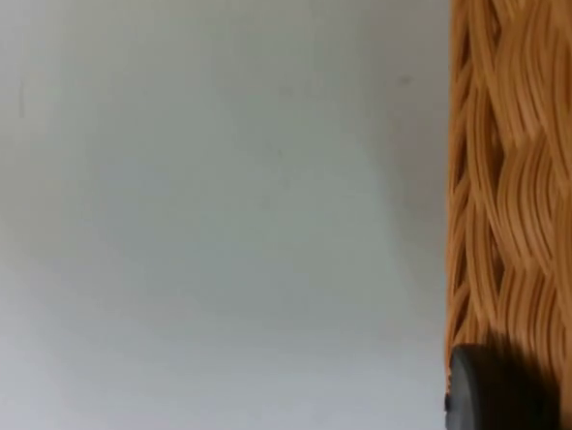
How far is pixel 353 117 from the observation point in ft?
0.820

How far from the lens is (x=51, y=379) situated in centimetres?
24.0

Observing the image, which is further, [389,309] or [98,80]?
[389,309]

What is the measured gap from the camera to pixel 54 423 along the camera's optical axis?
0.242m

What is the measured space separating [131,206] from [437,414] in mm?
173

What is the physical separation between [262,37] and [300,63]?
1.8 cm

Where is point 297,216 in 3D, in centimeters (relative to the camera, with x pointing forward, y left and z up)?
(25.5, -0.5, -0.1)

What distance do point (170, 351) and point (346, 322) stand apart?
7.8 centimetres

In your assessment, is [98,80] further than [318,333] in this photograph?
No

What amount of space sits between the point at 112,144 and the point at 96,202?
2.4 centimetres

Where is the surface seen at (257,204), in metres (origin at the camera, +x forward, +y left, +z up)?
(0.250, 0.012, 0.004)

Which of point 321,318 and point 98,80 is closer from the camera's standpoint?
point 98,80

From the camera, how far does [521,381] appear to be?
4.82 inches

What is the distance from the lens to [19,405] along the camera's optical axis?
0.781ft

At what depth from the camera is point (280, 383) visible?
0.863 feet

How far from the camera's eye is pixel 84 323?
240mm

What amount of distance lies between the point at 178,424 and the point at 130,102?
0.136m

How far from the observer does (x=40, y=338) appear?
23.7cm

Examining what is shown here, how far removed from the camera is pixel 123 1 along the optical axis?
224 mm

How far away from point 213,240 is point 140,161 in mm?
44

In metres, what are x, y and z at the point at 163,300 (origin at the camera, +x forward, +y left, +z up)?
(0.246, 0.051, -0.036)
